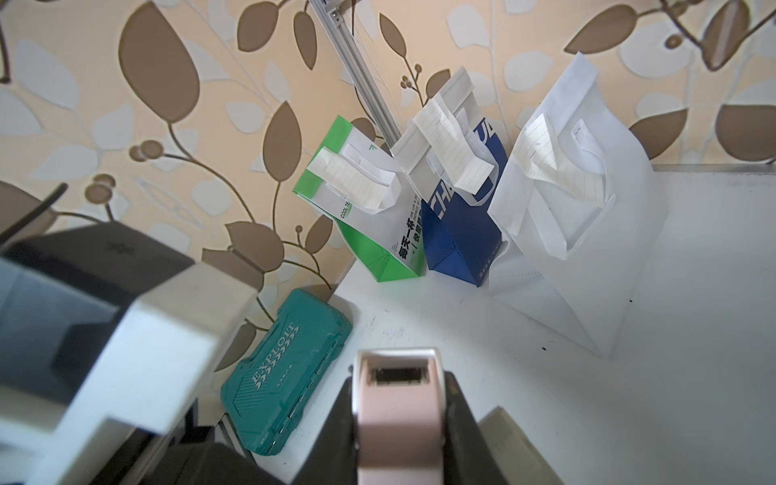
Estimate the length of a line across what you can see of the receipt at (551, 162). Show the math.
True size ≈ 10.6 cm
Edges: (521, 131), (588, 201)
Apparent size = √((588 − 521)² + (201 − 131)²) = 97 px
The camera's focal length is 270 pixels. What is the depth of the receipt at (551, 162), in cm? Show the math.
Distance = focal length × true size ÷ apparent size = 270 × 10.6 ÷ 97 = 29.5 cm
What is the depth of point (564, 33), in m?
0.411
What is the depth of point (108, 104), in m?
0.398
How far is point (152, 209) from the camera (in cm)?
44.7
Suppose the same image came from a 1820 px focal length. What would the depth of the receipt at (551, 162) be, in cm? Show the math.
Distance = focal length × true size ÷ apparent size = 1820 × 10.6 ÷ 97 = 198.9 cm
